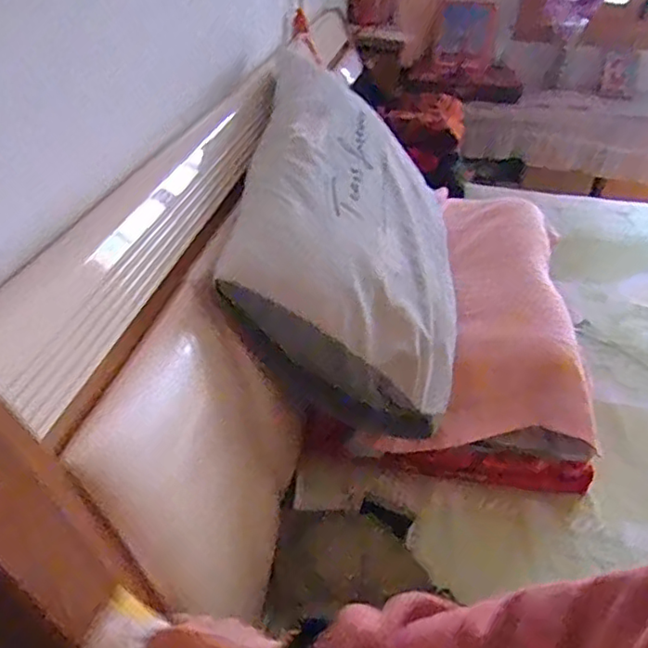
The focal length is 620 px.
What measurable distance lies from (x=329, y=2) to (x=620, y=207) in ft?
3.142

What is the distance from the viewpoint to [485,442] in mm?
939

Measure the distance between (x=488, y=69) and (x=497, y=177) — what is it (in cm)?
47.2

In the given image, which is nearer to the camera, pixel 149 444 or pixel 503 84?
pixel 149 444

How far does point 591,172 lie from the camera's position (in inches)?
85.27

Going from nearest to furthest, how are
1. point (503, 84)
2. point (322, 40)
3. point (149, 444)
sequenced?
1. point (149, 444)
2. point (322, 40)
3. point (503, 84)

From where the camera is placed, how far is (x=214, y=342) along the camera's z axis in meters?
0.759

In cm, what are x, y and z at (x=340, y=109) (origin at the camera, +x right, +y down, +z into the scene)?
(2.6, -34.3, 99.4)

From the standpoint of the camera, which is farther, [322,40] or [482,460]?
[322,40]

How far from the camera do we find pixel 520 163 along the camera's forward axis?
2.158 m

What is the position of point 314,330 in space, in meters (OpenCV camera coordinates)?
(-0.012, 0.008, 0.737)

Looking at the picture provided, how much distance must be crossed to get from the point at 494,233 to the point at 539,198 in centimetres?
71.9

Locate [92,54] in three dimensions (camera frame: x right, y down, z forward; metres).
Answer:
(-0.499, -0.581, 1.342)

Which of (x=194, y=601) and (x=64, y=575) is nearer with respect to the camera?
(x=64, y=575)

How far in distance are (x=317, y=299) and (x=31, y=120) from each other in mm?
963

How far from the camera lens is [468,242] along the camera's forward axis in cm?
116.7

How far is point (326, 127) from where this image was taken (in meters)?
0.943

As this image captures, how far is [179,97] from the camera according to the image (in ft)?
4.537

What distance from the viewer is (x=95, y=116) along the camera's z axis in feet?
4.710

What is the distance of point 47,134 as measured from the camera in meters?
1.348

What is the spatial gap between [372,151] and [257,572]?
25.56 inches

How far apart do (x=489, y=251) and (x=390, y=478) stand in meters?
0.475

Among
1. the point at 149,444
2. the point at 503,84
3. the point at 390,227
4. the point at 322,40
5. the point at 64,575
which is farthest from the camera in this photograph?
the point at 503,84
